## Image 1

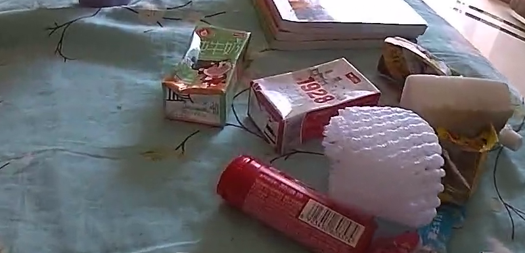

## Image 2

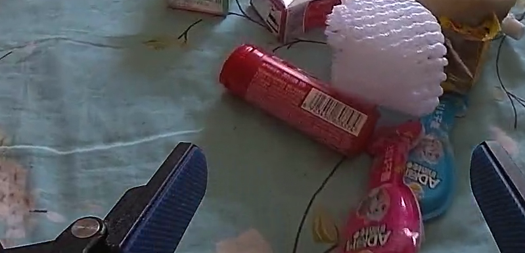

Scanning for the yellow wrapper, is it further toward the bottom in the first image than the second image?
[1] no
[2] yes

[2] yes

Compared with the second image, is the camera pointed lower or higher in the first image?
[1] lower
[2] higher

[2] higher

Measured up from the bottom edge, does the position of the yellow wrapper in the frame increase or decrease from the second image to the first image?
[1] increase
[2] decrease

[2] decrease

